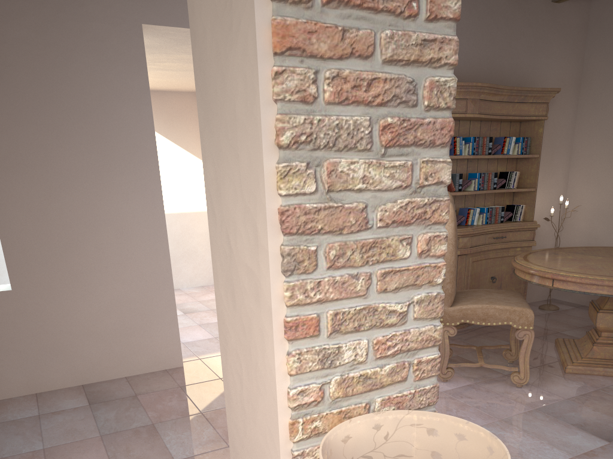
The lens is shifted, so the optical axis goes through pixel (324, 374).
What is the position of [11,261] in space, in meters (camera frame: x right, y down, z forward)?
(-1.95, -0.70, 3.37)

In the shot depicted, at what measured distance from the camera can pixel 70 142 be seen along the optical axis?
10.9 feet

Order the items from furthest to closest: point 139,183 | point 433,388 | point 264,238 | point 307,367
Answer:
1. point 139,183
2. point 433,388
3. point 307,367
4. point 264,238

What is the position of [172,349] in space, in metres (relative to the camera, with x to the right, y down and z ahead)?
(-1.14, -0.18, 4.04)

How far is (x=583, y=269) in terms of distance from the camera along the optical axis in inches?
138

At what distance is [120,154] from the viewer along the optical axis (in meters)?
3.48

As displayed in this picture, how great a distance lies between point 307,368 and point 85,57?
10.2 feet

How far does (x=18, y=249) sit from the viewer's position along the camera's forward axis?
11.1ft

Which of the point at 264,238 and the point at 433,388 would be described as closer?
the point at 264,238

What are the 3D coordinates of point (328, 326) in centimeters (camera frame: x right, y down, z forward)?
(1, -10, 119)

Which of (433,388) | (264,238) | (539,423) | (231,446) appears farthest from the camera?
(539,423)

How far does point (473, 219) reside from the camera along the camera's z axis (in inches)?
188

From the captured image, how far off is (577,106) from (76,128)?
4548 mm

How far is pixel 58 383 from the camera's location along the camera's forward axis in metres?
3.72

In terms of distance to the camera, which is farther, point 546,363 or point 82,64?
point 546,363

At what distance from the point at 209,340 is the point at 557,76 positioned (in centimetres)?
402

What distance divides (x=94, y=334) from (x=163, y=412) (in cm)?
88

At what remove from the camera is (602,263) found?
3665mm

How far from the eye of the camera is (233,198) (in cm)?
119

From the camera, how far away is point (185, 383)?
3773 mm

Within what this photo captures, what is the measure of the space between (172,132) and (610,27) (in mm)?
4557

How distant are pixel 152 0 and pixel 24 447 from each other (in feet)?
9.09

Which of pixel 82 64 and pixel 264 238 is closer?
pixel 264 238
